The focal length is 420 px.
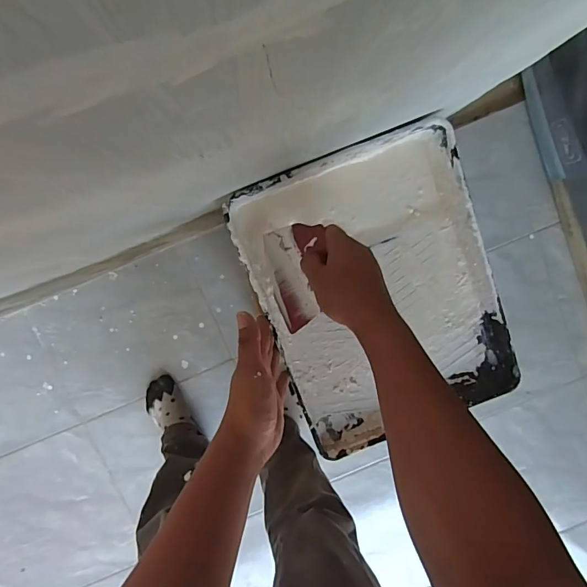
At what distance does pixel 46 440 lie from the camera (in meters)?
1.03

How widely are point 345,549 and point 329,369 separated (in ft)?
0.86

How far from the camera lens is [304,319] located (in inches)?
19.86

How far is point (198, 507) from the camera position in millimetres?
339

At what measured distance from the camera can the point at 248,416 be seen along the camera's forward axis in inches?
14.55

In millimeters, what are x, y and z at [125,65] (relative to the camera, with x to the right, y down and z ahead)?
(-44, -60, 111)

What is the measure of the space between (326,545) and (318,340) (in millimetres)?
304

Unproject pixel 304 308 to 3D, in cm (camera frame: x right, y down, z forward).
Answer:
(1.3, 1.7, 49.8)

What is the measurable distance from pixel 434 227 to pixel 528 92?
24.02 inches

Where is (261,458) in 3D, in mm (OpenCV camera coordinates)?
(-29, 149, 382)

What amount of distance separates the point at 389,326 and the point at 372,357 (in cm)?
3.3

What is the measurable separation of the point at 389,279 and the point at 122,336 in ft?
2.32

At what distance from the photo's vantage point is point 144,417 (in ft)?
3.41

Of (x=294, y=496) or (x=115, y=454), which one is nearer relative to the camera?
(x=294, y=496)

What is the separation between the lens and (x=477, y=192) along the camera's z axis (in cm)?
102.8

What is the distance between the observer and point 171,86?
5.30 inches

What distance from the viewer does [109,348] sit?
100.2cm

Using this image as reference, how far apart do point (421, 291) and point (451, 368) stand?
0.361ft

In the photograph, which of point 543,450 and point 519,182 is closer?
point 519,182

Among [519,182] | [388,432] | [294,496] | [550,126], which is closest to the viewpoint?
[388,432]

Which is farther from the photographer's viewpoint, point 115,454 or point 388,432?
point 115,454

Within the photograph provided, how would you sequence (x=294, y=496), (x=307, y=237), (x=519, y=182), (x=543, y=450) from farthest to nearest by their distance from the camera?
1. (x=543, y=450)
2. (x=519, y=182)
3. (x=294, y=496)
4. (x=307, y=237)

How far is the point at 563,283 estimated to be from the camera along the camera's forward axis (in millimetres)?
1009
